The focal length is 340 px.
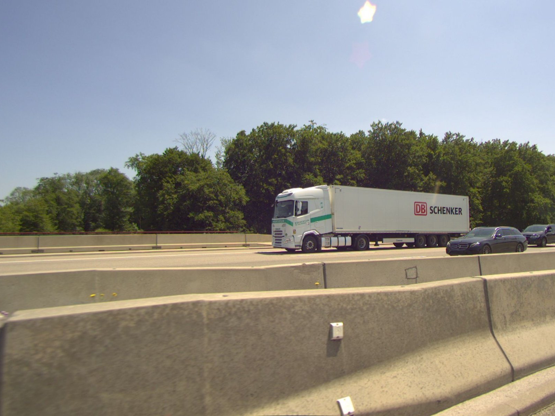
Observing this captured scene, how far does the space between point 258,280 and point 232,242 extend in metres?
20.6

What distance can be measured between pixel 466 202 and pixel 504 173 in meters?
61.6

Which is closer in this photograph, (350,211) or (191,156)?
(350,211)

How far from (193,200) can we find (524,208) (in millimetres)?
72097

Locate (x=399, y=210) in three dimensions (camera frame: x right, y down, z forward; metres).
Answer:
(8.61, 0.16, 23.57)

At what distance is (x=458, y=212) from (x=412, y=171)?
41.4 meters

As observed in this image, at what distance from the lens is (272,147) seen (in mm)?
58158

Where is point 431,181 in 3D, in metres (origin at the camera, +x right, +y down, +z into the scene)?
(30.21, -5.05, 65.27)

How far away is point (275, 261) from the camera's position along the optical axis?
602 inches

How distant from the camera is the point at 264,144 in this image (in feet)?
208

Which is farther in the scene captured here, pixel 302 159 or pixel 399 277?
pixel 302 159

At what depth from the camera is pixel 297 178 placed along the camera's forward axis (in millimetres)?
58958

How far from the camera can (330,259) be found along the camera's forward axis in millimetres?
15968

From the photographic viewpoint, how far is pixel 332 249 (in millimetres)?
20935

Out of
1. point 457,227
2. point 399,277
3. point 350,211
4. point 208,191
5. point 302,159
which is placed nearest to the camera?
point 399,277

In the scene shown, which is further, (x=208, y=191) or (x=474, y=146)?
(x=474, y=146)

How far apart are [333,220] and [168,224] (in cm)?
3197

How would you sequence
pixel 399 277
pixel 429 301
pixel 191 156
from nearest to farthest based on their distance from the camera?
pixel 429 301 < pixel 399 277 < pixel 191 156

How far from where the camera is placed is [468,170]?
2772 inches

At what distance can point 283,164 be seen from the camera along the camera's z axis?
2374 inches

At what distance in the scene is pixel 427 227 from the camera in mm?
24776

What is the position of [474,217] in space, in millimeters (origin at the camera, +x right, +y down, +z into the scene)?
(16411, 734, 27489)

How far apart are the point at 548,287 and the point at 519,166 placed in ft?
283
